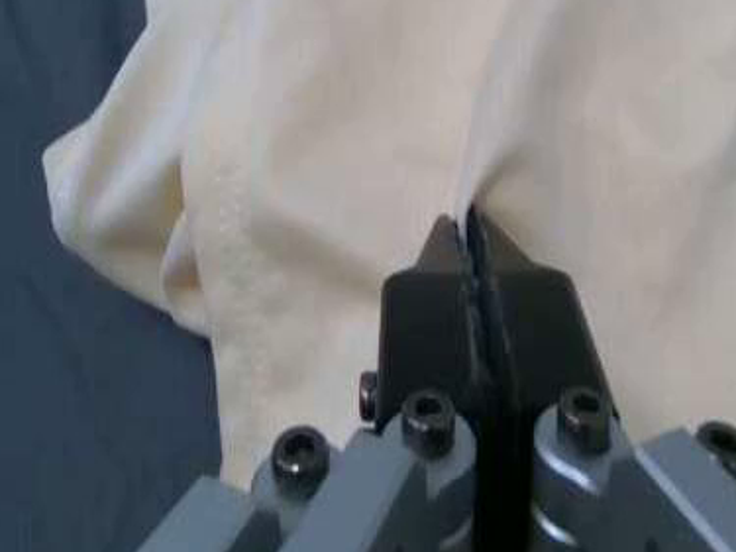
distance the surface at x=346, y=205 to the surface at x=652, y=228: 7.5 centimetres.
depth reading for the cream garment at x=666, y=42: 15.5 centimetres.
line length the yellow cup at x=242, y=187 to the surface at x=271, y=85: Can't see any yellow cup.
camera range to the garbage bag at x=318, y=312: Not in the image.
